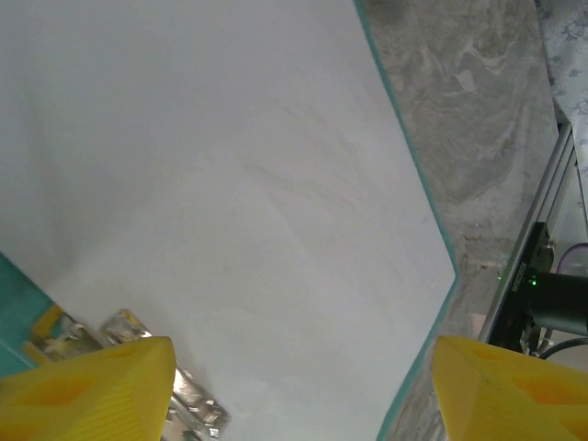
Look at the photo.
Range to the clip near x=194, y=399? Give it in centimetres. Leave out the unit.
14.8
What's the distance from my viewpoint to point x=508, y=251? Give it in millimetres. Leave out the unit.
391
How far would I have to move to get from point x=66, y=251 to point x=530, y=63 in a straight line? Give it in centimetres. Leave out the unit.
50.8
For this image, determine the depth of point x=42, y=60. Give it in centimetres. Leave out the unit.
11.2
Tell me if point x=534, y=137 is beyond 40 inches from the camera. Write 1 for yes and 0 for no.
0
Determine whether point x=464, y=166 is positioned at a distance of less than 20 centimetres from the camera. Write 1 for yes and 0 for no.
0
